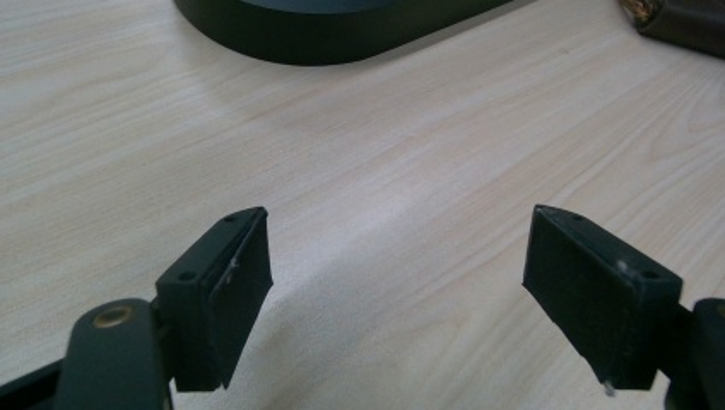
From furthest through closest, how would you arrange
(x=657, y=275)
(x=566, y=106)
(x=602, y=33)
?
1. (x=602, y=33)
2. (x=566, y=106)
3. (x=657, y=275)

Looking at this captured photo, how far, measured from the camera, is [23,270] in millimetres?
126

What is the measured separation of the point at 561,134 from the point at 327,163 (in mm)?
123

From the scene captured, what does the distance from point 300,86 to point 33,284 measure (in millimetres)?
130

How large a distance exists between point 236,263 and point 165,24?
16.8 centimetres

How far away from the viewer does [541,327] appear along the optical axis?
14.2 cm

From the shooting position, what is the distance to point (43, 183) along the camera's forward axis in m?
0.140

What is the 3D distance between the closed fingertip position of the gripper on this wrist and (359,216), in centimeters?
4.1

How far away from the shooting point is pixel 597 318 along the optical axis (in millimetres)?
74

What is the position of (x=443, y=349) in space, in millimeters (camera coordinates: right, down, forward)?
(29, 52, 133)

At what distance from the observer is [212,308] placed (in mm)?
67

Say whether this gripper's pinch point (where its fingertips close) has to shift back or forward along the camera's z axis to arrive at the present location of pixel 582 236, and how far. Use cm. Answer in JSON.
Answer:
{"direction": "back", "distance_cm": 3.4}

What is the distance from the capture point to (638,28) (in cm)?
24.5

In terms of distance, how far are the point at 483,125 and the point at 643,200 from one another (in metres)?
0.085

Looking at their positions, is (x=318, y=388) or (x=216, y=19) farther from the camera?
(x=216, y=19)

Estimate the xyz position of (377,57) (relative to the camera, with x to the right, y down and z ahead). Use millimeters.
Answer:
(8, -79, 198)

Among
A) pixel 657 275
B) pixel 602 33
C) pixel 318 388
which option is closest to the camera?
pixel 657 275

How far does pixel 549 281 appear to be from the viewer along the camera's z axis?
0.291ft

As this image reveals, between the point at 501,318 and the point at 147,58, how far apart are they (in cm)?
19.5

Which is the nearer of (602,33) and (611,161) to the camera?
(611,161)

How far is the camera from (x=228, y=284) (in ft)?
0.240

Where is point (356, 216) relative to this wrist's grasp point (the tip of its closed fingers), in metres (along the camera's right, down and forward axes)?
(-0.012, -0.003, 0.039)

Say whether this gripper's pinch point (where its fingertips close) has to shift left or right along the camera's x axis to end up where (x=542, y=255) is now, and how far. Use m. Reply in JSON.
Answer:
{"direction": "right", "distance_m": 0.035}

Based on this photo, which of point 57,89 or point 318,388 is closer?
point 318,388

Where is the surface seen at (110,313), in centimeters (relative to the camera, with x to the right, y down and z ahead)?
(-4.3, 1.9, 6.3)

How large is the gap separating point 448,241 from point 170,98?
0.138 m

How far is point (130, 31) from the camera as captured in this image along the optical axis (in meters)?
0.181
